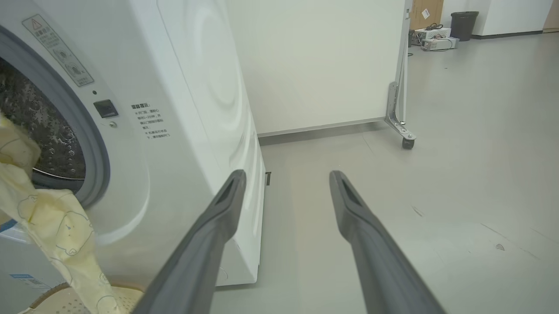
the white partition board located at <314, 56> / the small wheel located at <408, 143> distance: 51.4 cm
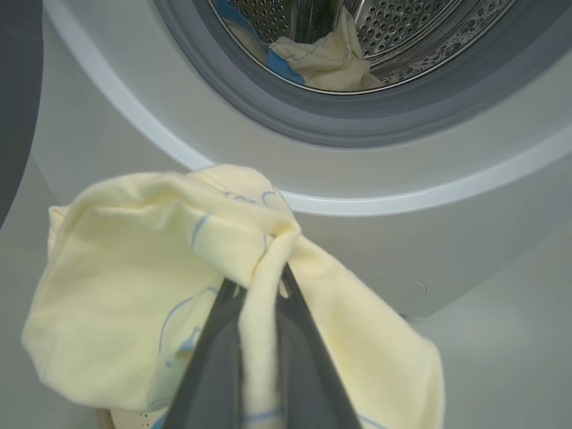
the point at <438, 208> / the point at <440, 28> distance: 40.7 cm
